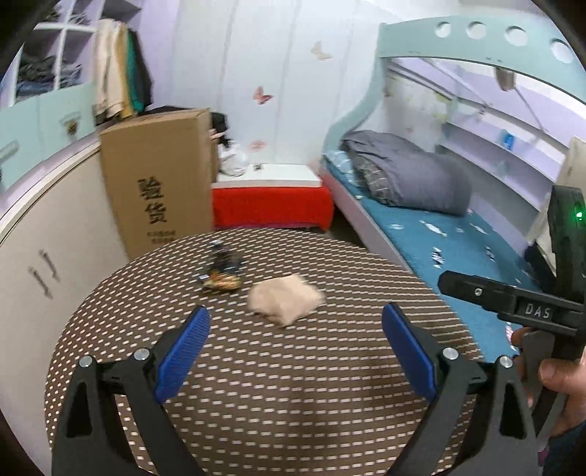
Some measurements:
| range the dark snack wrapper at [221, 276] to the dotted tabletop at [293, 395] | 15.5 cm. |
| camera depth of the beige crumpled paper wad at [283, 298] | 23.8 cm. |
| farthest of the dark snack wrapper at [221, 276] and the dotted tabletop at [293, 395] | The dark snack wrapper. |
